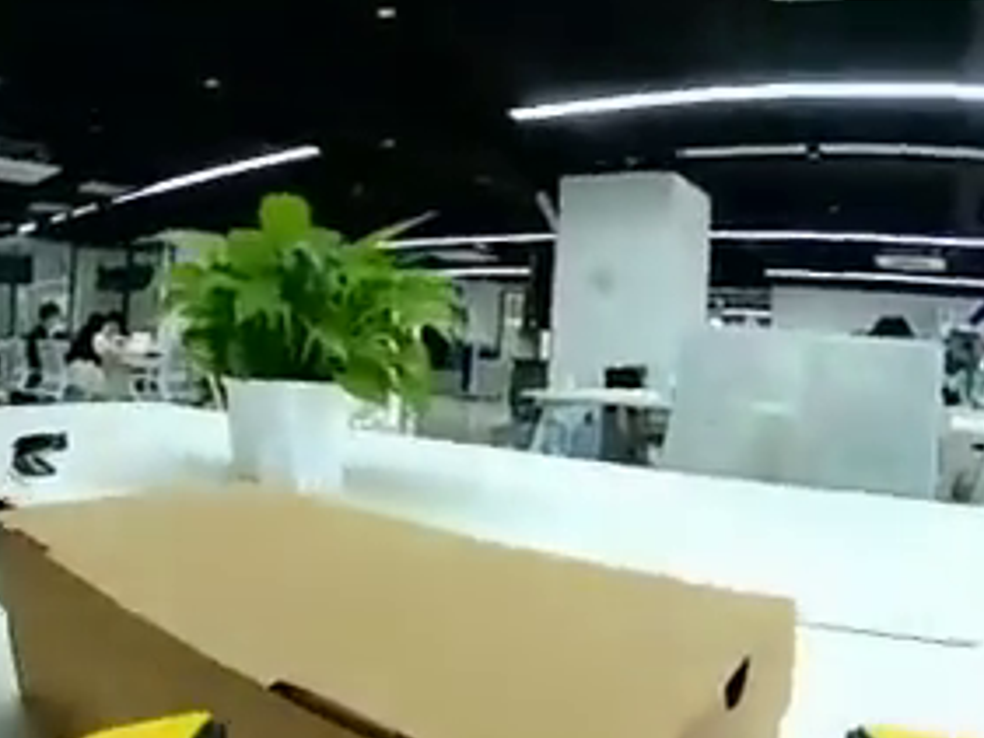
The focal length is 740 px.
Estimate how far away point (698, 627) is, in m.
0.20
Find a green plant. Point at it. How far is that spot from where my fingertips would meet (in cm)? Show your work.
Where the fingertips would meet: at (571, 702), depth ≈ 12.8 cm
Green plant: at (292, 299), depth ≈ 74.9 cm
Forward = object depth - fingertip depth = 74.9 - 12.8 = 62.1 cm
Right of the fingertips ≈ -24.1 cm
Down from the fingertips ≈ -16.4 cm
Total distance = √(forward² + right² + down²) = √(62.1² + (-24.1)² + (-16.4)²) = 68.6 cm
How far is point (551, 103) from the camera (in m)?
4.23
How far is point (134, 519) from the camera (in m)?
0.28
